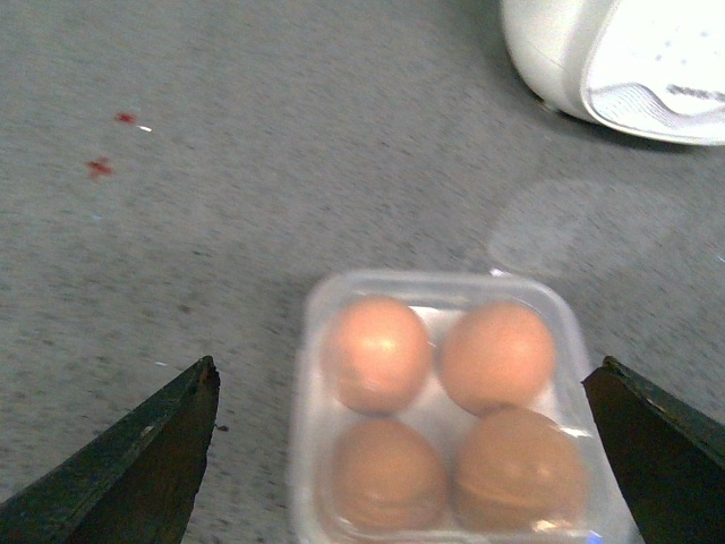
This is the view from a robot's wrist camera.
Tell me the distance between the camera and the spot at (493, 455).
Maybe 13.6 cm.
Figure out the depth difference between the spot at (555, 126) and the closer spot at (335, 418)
Depth difference is 19.7 cm.
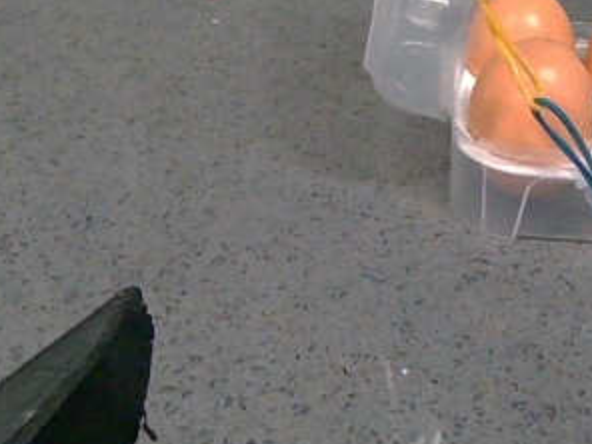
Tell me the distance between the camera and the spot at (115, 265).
Maybe 26.0 cm.
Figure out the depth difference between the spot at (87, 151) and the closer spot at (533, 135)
Depth difference is 7.0 cm.
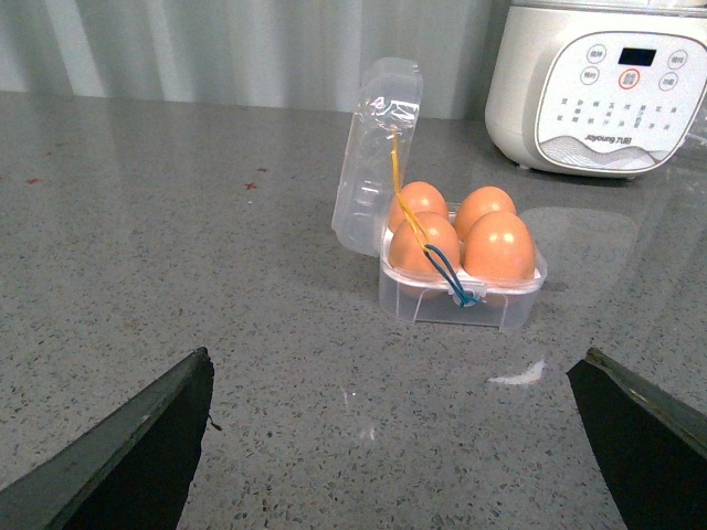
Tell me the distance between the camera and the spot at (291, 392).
Maybe 21.8 cm.
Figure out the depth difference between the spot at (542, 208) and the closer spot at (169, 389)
Depth difference is 34.9 cm.
